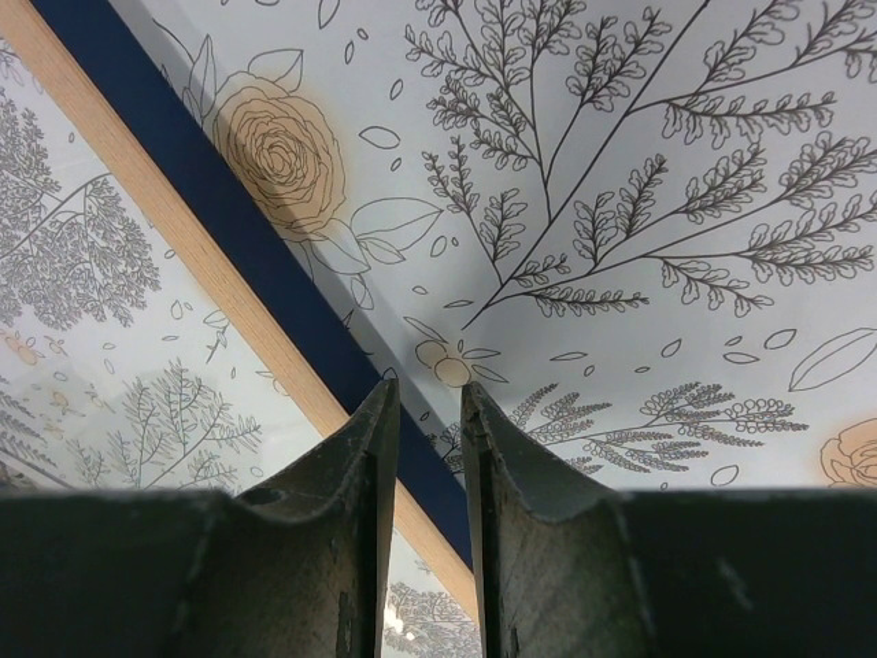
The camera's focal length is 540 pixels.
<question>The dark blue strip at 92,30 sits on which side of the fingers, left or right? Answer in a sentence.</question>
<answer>To bring the tool in line with the dark blue strip at 92,30, nudge it left.</answer>
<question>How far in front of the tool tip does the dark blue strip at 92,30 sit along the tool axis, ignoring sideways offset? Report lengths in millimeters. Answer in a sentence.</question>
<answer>Along where the gripper points, the separation between its tips and the dark blue strip at 92,30 is 60 millimeters.</answer>
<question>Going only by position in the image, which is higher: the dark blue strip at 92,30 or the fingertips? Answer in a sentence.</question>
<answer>In the image, the dark blue strip at 92,30 appears higher than the fingertips.</answer>
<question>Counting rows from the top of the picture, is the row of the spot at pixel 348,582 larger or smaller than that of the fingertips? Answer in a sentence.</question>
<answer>The row number is larger for the spot at pixel 348,582.</answer>
